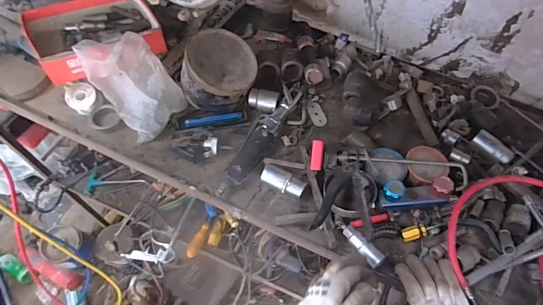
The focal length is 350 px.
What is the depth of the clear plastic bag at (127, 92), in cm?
64.4
